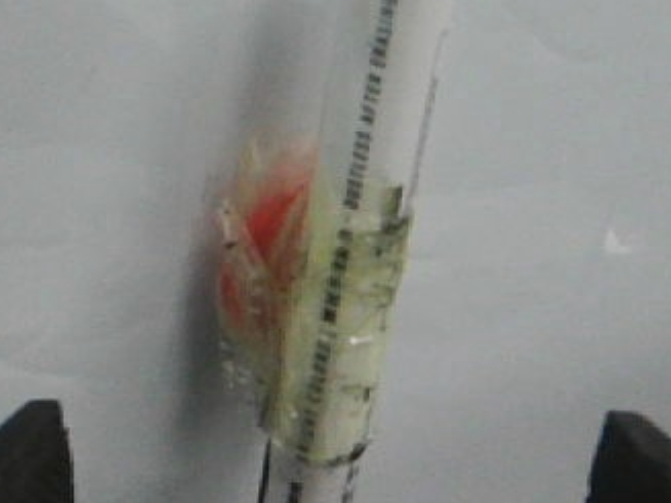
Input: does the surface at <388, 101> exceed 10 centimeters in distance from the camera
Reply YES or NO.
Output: YES
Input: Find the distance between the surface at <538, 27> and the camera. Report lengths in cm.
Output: About 17.6 centimeters
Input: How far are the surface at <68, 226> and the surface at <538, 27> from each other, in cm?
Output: About 8.7 centimeters
